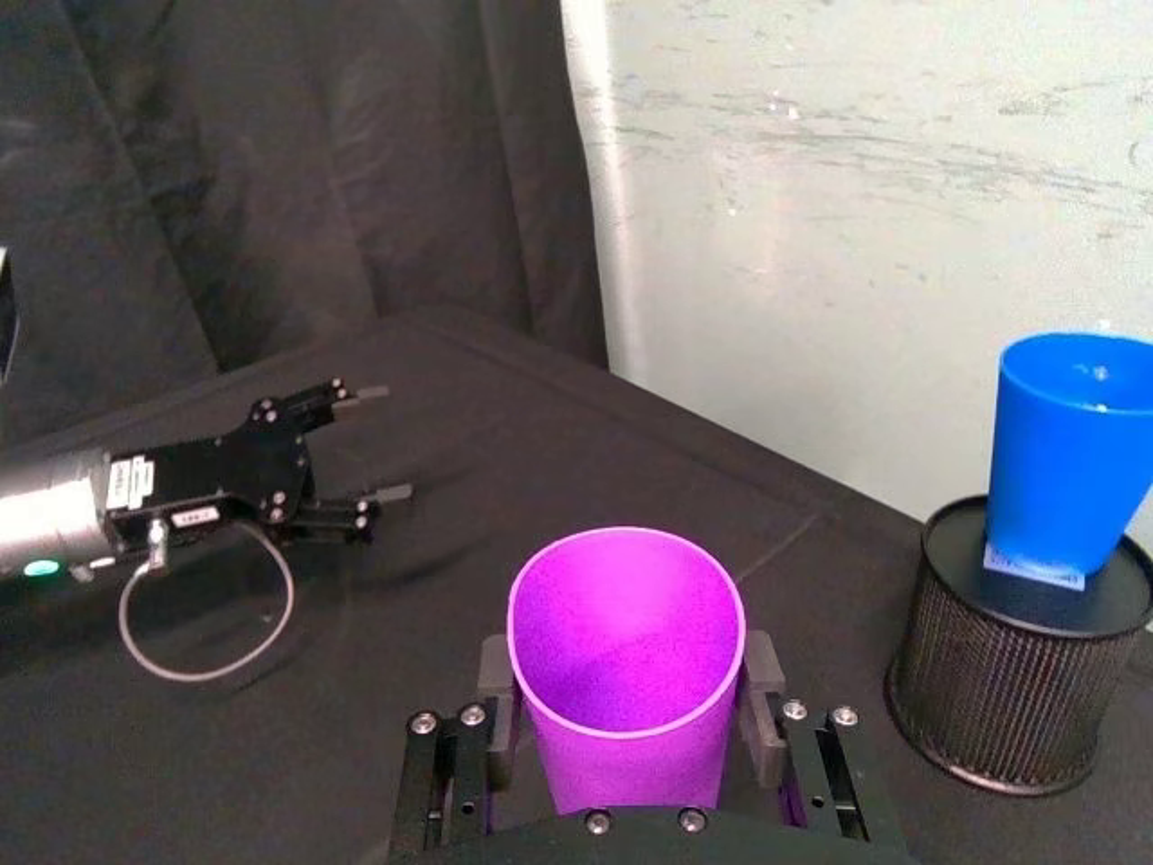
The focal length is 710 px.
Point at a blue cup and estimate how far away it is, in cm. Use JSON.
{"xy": [1067, 460], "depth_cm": 24.7}
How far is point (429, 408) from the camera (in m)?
0.654
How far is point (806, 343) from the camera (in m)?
0.823
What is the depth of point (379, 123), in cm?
77.6
